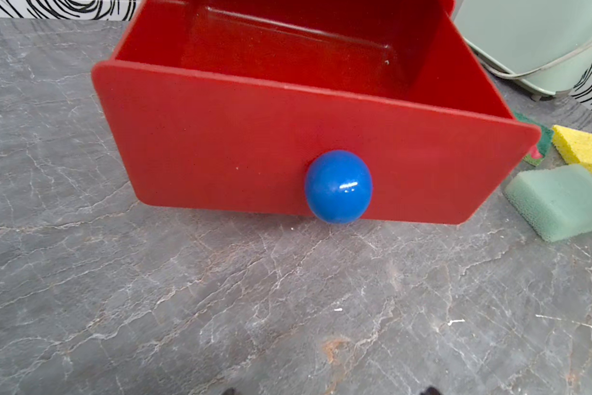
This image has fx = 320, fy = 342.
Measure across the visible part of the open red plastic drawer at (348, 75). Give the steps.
True size: about 18.8 cm
Opposite edges: (92, 75), (487, 75)
Size in pixels = 487 - 92 = 395 px
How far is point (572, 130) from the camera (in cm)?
46.6
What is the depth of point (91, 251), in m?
0.211
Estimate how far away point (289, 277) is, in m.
0.233
